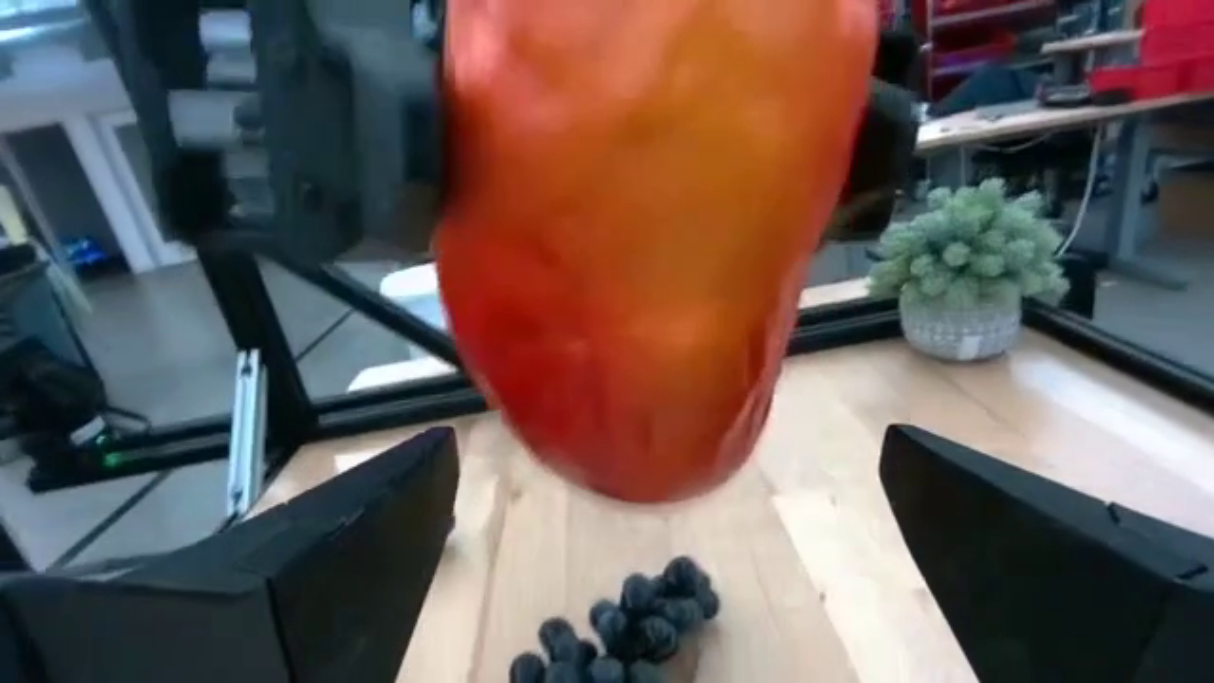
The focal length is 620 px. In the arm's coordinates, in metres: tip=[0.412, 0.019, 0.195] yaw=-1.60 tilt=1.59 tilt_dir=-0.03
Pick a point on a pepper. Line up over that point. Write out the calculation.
Pepper: pixel (645, 226)
Spot straight below the gripper: below the image
Offset right in the image ~ 0.002 m
Offset up in the image ~ -0.018 m (measured in the arm's xy plane; from this camera angle, the point appears above the landing spot)
Image right, in the arm's axes = (cos(yaw), sin(yaw)) = (cos(-1.60), sin(-1.60)) = (-0.029, -1.000)
Image up, in the arm's axes = (-sin(yaw), cos(yaw)) = (1.000, -0.029)
Move = offset right * image right + offset up * image up = 0.002 * (-0.029, -1.000) + (-0.018) * (1.000, -0.029) = (-0.018, -0.001) m
Goal = tip + move = (0.412, 0.019) + (-0.018, -0.001) = (0.394, 0.018) m
Distance to move = sqrt((-0.018)**2 + (-0.001)**2) = 0.018 m
Lined up before the move (within 0.02 m)? 0.018 < 0.02, so yes
